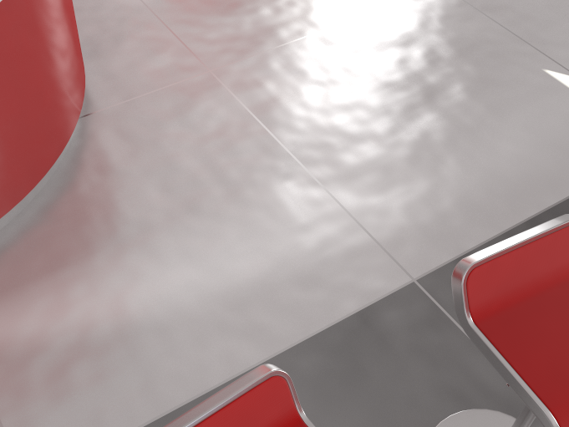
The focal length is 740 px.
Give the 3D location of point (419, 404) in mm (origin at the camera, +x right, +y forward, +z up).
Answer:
(439, 2412, -621)

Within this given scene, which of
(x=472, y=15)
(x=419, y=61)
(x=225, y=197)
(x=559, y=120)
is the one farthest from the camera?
(x=472, y=15)

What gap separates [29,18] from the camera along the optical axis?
255 cm

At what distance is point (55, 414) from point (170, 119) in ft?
4.88

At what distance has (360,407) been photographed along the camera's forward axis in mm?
2393

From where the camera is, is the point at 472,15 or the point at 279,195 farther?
the point at 472,15

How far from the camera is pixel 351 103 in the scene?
3.47 m

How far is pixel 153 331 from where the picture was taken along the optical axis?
8.36ft

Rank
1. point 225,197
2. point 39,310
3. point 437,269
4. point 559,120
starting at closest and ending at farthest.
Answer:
point 39,310, point 437,269, point 225,197, point 559,120

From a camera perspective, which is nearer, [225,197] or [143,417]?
[143,417]

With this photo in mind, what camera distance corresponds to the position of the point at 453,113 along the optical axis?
3.45 meters

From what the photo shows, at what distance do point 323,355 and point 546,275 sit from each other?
919 mm

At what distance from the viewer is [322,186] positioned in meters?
3.08

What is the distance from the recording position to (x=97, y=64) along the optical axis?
11.8 feet

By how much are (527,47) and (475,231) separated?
1.36 meters

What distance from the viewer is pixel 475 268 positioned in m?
1.72

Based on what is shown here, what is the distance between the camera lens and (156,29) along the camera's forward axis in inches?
150

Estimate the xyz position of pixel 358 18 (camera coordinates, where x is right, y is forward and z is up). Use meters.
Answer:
(0.39, 3.96, 1.02)

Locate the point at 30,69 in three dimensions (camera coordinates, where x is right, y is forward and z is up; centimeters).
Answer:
(-91, 262, 51)

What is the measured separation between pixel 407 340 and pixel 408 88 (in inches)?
56.5

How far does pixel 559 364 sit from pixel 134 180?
1.91 metres

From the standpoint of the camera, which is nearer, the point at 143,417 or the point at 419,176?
the point at 143,417

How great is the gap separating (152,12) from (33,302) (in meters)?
1.92
